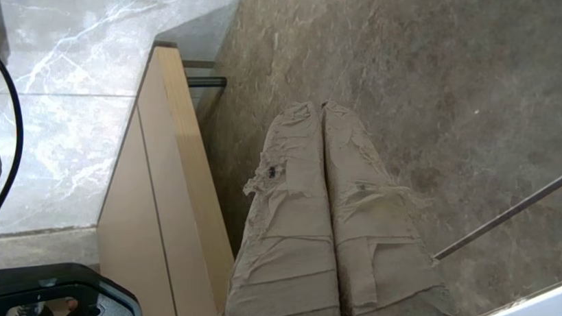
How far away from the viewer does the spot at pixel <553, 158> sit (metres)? 0.318
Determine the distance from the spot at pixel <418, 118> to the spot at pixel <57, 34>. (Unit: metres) 0.609
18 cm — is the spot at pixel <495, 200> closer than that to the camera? No.
